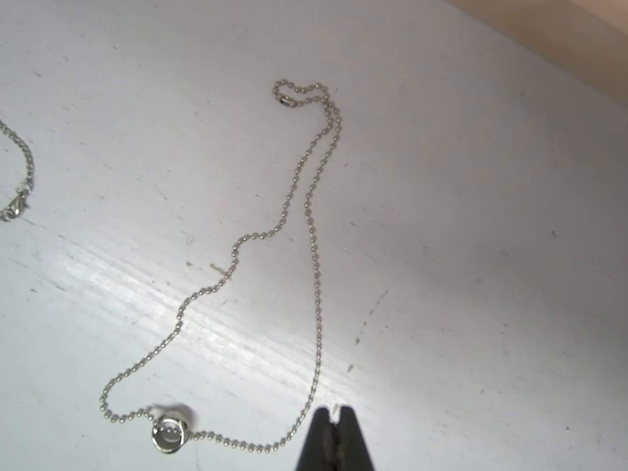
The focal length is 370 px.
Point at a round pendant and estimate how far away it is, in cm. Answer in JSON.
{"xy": [169, 426], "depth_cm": 16.3}
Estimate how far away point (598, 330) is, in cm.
18.3
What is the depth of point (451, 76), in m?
0.17
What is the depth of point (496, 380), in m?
0.18
